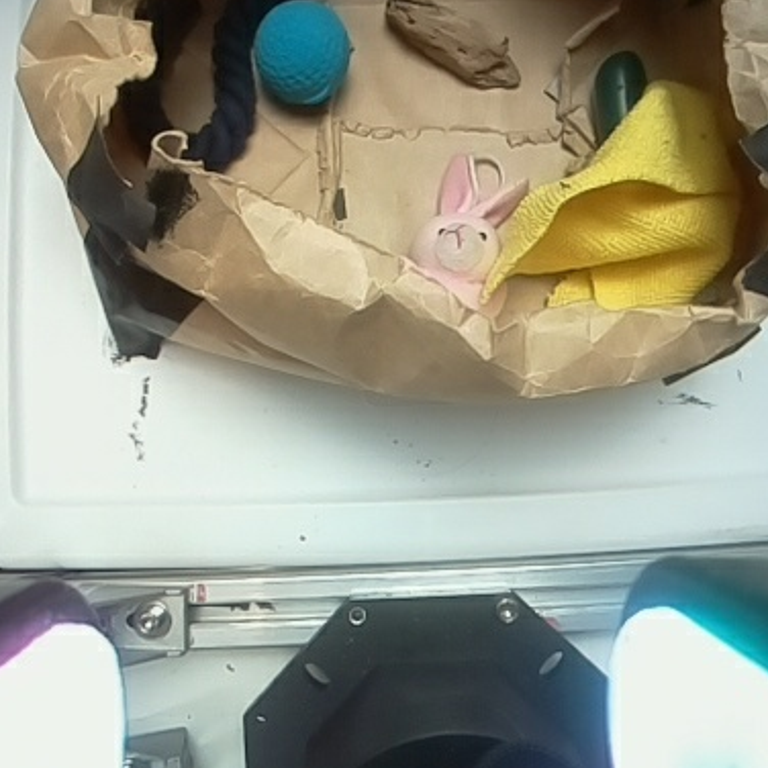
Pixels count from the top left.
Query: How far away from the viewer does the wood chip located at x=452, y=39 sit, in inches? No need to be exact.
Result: 11 in.
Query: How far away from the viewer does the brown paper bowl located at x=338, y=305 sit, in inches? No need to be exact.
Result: 7 in.
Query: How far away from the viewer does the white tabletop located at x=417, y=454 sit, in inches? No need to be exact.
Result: 12 in.
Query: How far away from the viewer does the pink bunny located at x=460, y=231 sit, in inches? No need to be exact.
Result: 10 in.
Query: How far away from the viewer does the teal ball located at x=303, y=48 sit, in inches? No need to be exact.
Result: 11 in.
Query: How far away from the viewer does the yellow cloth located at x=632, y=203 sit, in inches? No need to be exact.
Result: 10 in.
